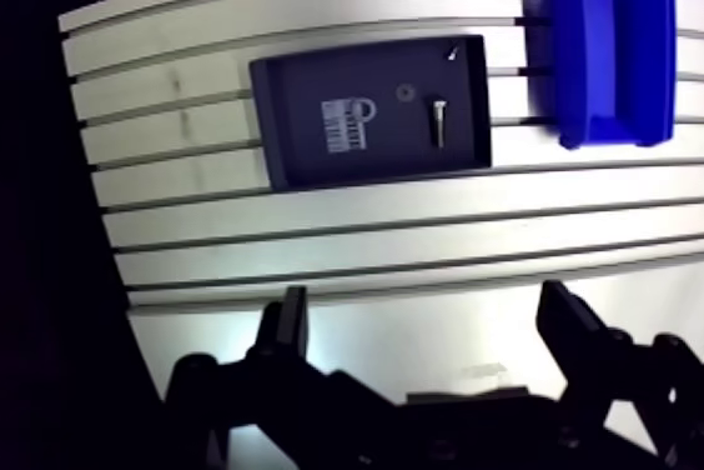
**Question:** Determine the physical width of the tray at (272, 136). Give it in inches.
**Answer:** approximately 5.1 inches

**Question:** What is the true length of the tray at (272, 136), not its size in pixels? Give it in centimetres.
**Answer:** approximately 21.1 centimetres

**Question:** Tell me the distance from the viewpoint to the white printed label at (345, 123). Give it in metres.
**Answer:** approximately 0.441 metres

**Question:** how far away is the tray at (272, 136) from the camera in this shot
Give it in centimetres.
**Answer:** approximately 42.6 centimetres

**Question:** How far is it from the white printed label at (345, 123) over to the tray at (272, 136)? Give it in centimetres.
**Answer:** approximately 6.9 centimetres

